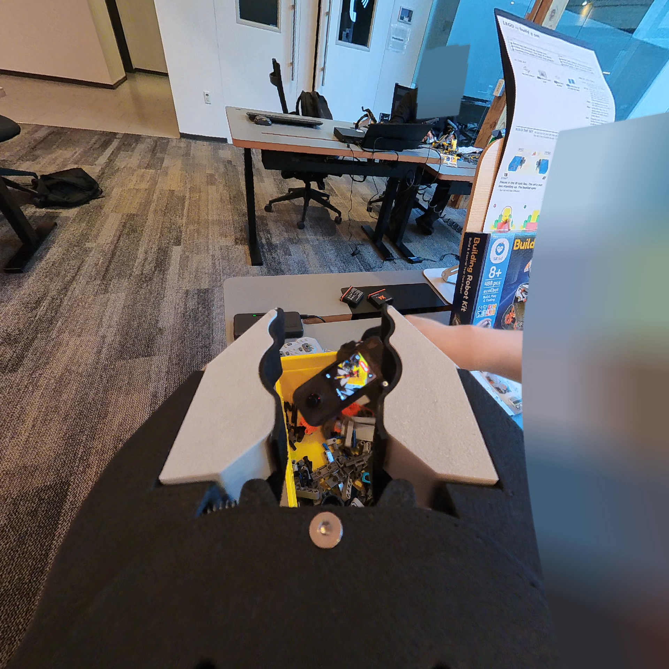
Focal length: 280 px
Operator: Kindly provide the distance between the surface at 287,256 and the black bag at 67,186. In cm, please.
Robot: Approximately 176.5 cm.
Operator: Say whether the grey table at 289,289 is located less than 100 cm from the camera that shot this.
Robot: yep
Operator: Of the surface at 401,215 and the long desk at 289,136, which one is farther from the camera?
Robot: The surface at 401,215.
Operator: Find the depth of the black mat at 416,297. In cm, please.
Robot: 71.9 cm, roughly.
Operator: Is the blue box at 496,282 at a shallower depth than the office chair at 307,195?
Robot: yep
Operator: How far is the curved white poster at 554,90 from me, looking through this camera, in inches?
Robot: Roughly 20.4 in.
